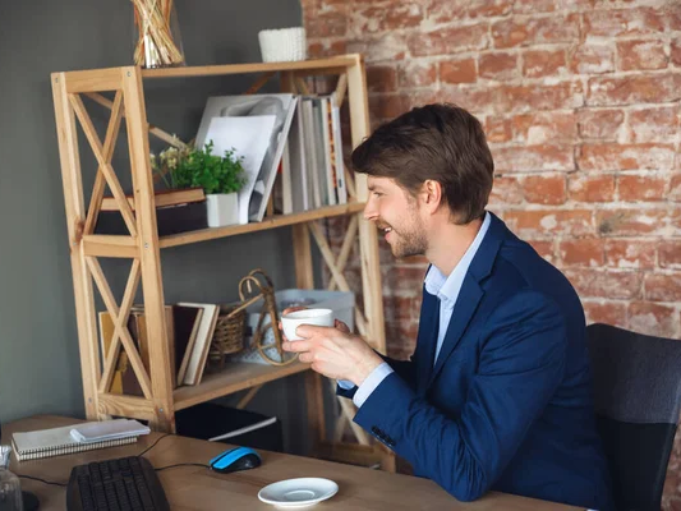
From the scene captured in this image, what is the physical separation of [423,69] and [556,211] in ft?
2.08

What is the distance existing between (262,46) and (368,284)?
0.79 metres

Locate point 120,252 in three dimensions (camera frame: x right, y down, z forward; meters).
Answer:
(-0.53, -0.01, 2.35)

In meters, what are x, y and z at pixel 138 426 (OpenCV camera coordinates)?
(-0.46, 0.39, 2.24)

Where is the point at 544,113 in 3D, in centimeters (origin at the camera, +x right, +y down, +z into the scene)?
(60, -42, 285)

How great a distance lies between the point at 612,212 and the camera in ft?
9.10

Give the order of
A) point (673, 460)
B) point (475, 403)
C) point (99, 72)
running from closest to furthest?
point (475, 403)
point (99, 72)
point (673, 460)

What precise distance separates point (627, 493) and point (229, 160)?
1.31 m

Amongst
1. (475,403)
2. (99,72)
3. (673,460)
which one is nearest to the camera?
(475,403)

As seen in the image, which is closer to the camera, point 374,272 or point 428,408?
point 428,408

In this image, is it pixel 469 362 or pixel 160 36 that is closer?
pixel 469 362

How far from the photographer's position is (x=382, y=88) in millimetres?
3192

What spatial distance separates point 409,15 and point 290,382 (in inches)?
50.4

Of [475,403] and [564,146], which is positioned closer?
[475,403]

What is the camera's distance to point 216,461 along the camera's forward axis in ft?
6.33

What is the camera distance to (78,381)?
2.57 metres

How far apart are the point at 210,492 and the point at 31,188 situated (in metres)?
1.02

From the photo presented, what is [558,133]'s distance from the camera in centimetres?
283

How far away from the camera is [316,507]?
1691mm

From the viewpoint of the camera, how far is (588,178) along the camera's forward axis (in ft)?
9.18

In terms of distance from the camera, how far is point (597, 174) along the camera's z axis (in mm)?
2783

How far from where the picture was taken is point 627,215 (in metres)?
2.75

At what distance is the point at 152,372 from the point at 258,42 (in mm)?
1271
